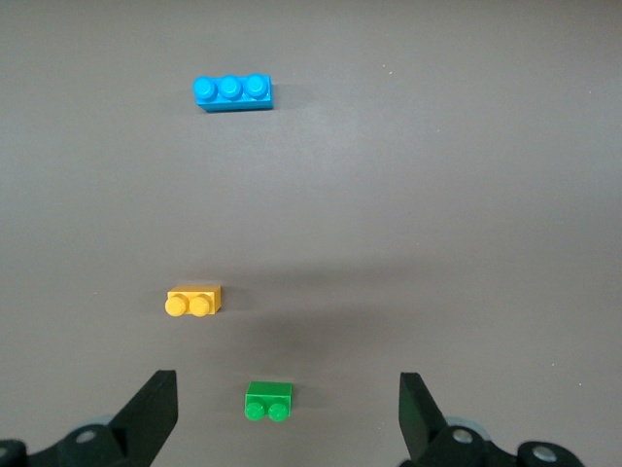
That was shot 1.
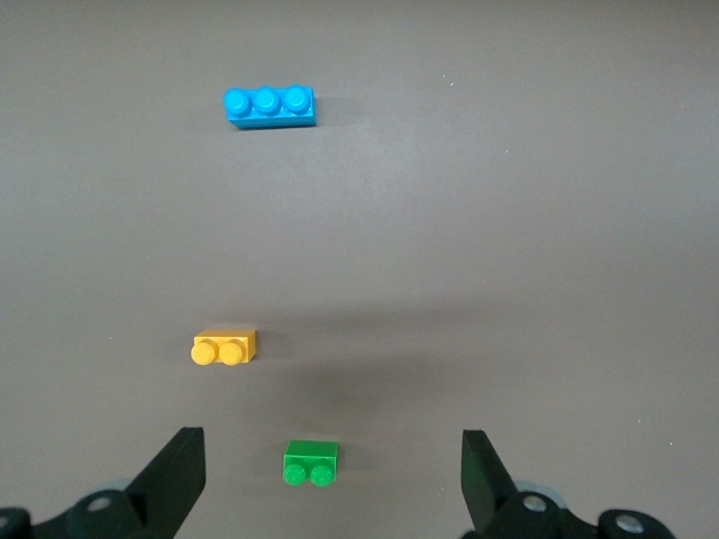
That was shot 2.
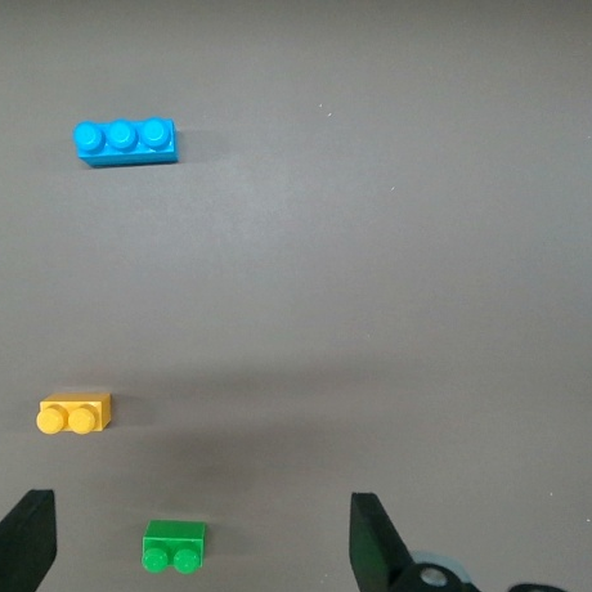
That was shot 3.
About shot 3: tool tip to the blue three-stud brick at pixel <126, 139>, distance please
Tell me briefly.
Approximately 38.8 cm.
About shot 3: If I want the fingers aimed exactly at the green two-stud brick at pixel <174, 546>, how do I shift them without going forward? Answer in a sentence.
Shift 5.5 cm to the left and 20.8 cm down.
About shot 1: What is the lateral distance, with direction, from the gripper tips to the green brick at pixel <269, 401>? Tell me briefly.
Looks like 5.1 cm to the left.
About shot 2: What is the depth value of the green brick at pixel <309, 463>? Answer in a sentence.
The depth is 51.6 cm.
